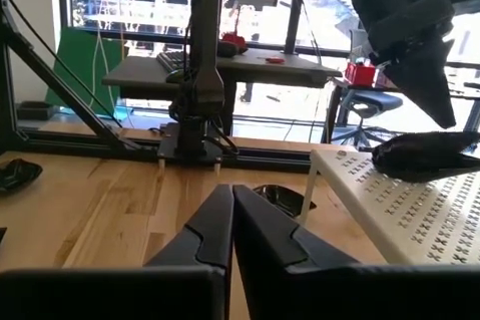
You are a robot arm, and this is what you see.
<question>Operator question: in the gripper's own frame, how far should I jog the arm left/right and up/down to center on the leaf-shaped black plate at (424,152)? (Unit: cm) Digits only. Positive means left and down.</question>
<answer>[-18.5, 5.5]</answer>
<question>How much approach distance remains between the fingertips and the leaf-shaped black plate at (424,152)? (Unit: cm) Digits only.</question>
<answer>16.9</answer>
